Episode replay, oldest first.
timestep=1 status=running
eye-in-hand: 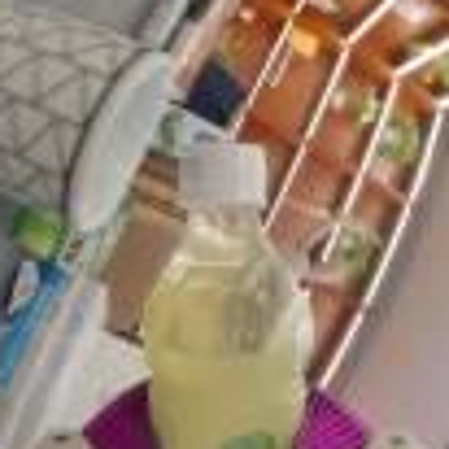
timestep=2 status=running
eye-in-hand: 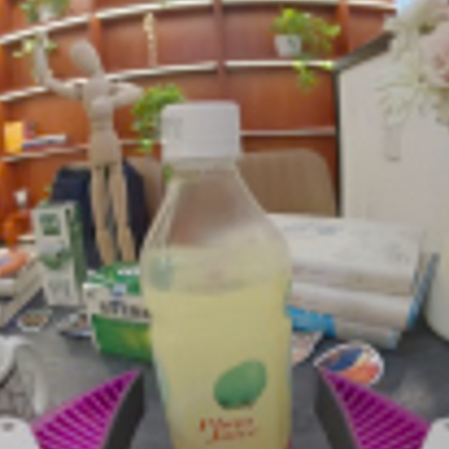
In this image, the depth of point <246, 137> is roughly 2.36 m.
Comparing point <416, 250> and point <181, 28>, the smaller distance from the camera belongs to point <416, 250>.
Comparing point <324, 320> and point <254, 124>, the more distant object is point <254, 124>.
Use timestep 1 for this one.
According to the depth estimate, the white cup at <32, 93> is 0.10 m from the camera.
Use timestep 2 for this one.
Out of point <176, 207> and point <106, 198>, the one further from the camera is point <106, 198>.
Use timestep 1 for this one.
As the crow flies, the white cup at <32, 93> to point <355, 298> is 2.68 m.
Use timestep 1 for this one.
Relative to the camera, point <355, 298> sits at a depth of 2.54 m.
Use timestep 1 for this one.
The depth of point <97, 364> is 1.04 m.
